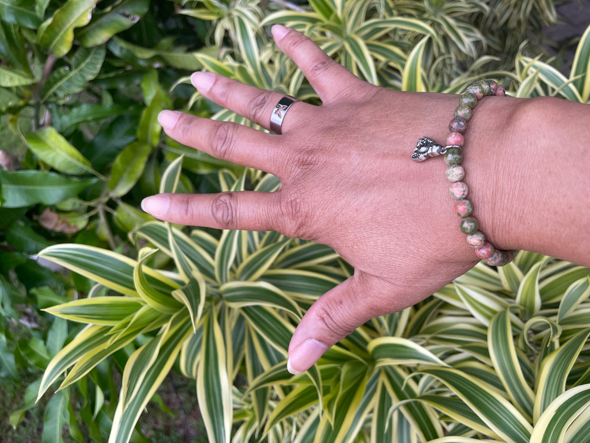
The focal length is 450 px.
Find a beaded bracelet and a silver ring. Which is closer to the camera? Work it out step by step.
Beaded bracelet: at (459, 172), depth ≈ 17.0 cm
Silver ring: at (280, 113), depth ≈ 23.1 cm
Compare the depths: 17.0 < 23.1
Closer to the camera: beaded bracelet
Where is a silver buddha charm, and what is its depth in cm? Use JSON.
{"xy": [429, 149], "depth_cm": 18.0}
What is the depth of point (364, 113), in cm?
21.3
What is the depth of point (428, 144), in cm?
18.2
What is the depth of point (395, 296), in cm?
18.8
